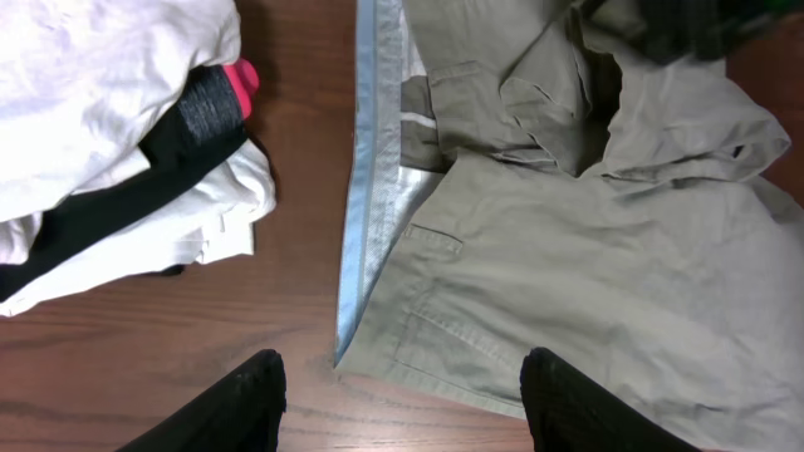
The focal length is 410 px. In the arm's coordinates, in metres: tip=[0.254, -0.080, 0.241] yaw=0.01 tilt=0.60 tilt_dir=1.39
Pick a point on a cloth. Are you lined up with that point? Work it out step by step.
Cloth: pixel (607, 251)
Where the gripper would land if lowered vertically: (364, 305)
Gap right in the image ≈ 0.222 m
Gap up in the image ≈ 0.048 m
Image right, in the arm's axes = (cos(yaw), sin(yaw)) = (cos(0.01), sin(0.01)) = (1.000, 0.010)
Image up, in the arm's axes = (-sin(yaw), cos(yaw)) = (-0.010, 1.000)
Move = gap right × image right + gap up × image up = 0.222 × (1.000, 0.010) + 0.048 × (-0.010, 1.000) = (0.222, 0.050) m
Goal = tip + move = (0.254, -0.080) + (0.222, 0.050) = (0.476, -0.030) m
Length of the move = √(0.222² + 0.050²) = 0.228 m
Lined up (within 0.02 m)? 0.228 ≥ 0.02, so no
